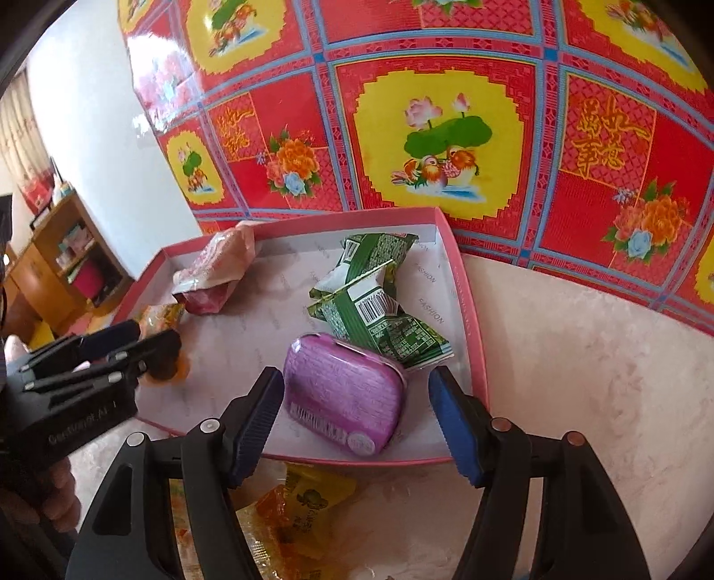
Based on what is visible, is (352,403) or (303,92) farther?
(303,92)

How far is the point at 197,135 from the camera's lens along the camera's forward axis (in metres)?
0.224

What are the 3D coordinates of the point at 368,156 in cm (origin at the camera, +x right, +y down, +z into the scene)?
(0.8, -10.5, 18.3)

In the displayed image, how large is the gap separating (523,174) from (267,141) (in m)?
0.205

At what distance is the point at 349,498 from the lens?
10.4cm

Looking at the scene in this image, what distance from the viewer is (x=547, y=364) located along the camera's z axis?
0.129 metres

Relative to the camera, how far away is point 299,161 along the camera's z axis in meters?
0.210

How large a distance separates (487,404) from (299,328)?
12.2 cm

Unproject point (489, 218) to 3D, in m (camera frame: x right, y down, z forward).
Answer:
(0.095, -0.058, 0.176)

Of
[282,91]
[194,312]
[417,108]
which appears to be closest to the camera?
[417,108]

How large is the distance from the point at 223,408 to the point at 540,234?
0.791 feet

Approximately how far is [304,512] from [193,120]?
0.342 m

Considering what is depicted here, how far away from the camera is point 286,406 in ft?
0.392

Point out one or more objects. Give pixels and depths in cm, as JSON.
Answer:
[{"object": "red patterned cloth", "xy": [446, 133], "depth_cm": 14.5}, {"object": "purple tin", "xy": [343, 388], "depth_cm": 10.7}]

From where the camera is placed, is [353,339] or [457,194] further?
[457,194]

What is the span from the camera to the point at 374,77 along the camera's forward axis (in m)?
0.133

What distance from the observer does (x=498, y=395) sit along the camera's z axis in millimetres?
125

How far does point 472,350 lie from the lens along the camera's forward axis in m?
0.121
